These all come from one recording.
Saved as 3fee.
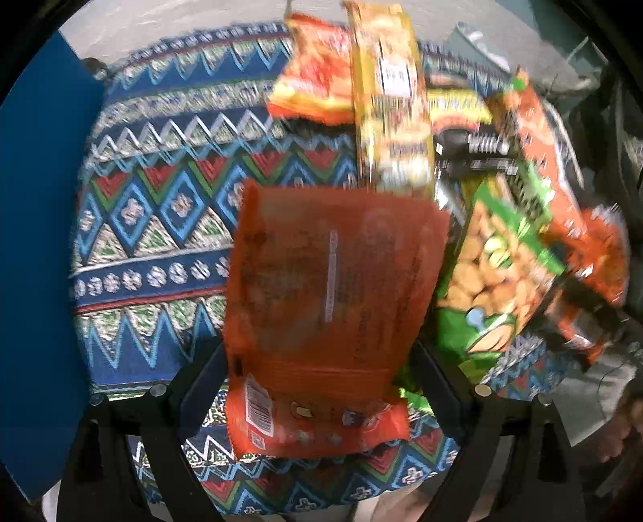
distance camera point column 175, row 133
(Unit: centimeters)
Roughly 13.3cm from the viewpoint.

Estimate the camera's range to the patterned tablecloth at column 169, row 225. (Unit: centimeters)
That's 13.1cm.

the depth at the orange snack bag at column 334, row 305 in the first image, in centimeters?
10.6cm from the camera.

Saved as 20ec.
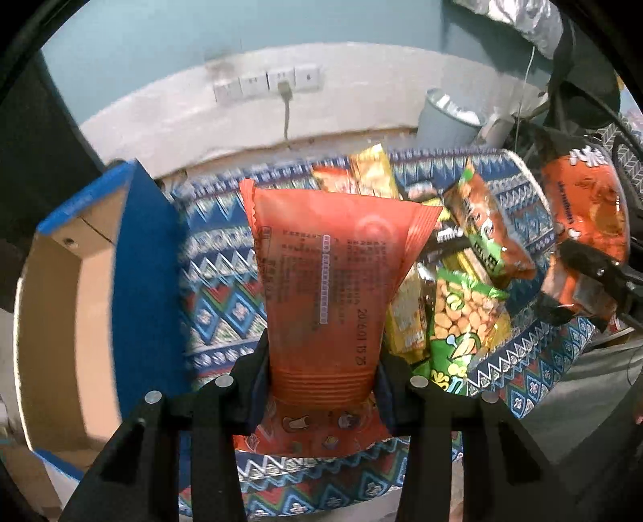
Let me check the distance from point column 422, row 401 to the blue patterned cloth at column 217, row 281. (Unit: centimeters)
My estimate is 24.4cm.

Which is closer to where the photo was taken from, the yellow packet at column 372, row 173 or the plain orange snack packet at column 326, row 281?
That's the plain orange snack packet.

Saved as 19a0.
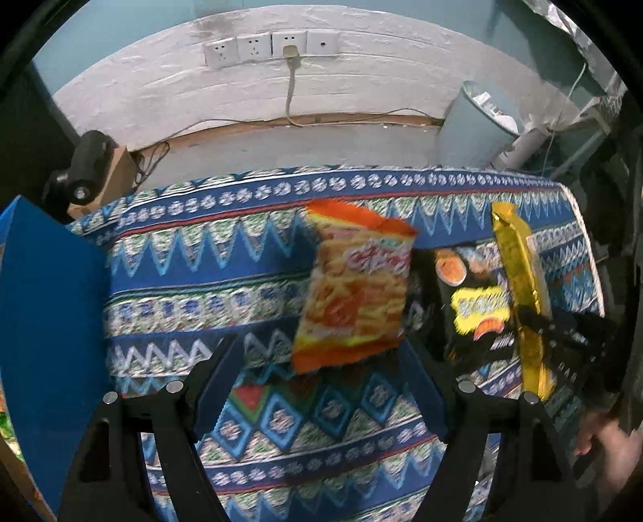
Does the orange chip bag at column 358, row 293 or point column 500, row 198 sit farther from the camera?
Point column 500, row 198 sits farther back.

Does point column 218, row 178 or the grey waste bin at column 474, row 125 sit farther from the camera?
The grey waste bin at column 474, row 125 lies farther out.

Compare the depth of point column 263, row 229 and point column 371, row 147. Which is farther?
Point column 371, row 147 is deeper.

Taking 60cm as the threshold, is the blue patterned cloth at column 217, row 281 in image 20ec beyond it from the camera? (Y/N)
N.

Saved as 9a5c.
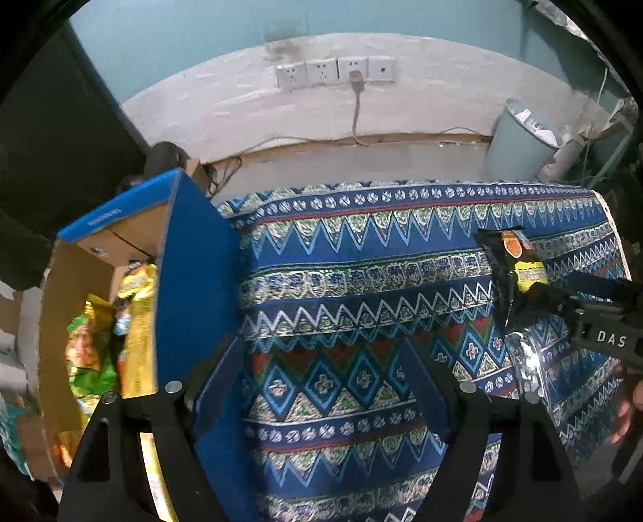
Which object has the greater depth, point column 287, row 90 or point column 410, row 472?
Point column 287, row 90 is further away.

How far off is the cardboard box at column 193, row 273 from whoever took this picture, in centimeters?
The depth is 15.1cm.

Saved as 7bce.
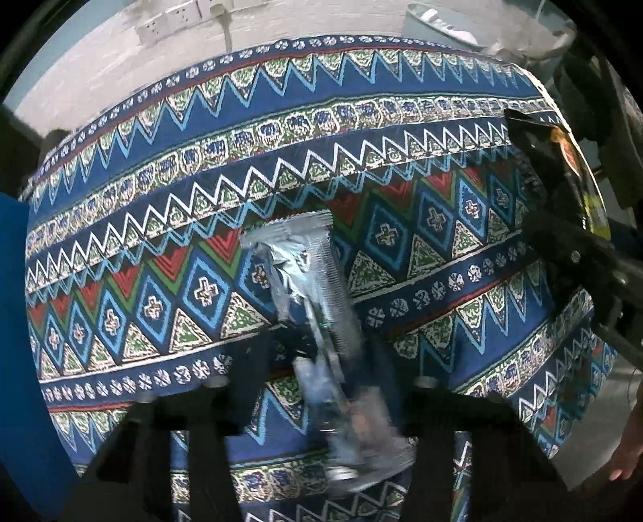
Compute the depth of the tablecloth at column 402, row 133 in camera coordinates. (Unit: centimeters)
I'd say 13.2cm.

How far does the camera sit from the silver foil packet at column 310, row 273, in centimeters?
Approximately 9.4cm.

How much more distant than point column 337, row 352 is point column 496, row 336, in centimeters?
Looks like 2.7cm.

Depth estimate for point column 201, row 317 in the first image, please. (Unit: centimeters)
Its depth is about 13.3cm.

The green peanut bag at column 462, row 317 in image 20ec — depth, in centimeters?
It's roughly 19.9cm from the lens.

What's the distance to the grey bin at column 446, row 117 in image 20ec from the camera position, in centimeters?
It's 61.3cm away.

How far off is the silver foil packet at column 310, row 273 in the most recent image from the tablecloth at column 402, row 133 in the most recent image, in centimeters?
Somewhere around 11.1cm.

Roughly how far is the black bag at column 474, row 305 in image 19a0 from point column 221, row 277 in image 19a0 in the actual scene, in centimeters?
Roughly 18.1cm.

